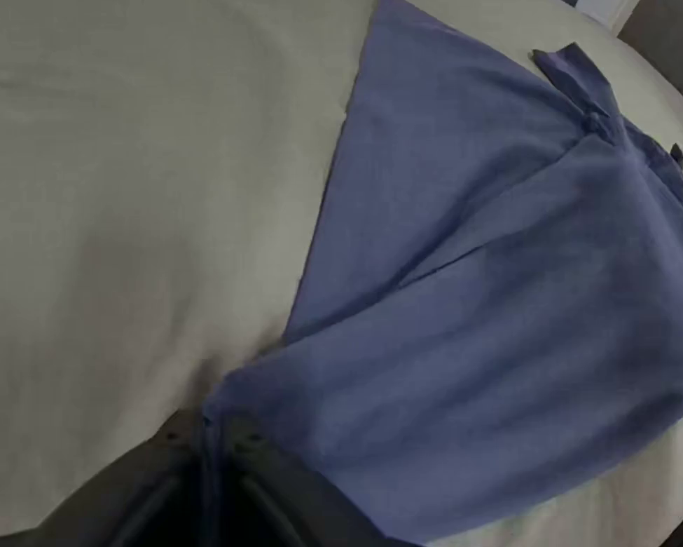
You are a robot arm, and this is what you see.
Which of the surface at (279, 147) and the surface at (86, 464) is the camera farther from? the surface at (279, 147)
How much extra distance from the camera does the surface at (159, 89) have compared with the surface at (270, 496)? 10.2cm
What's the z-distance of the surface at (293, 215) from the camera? 17.6cm
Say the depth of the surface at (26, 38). 15.6cm
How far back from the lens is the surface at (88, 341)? 11.7cm
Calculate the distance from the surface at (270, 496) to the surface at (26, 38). 26.7cm
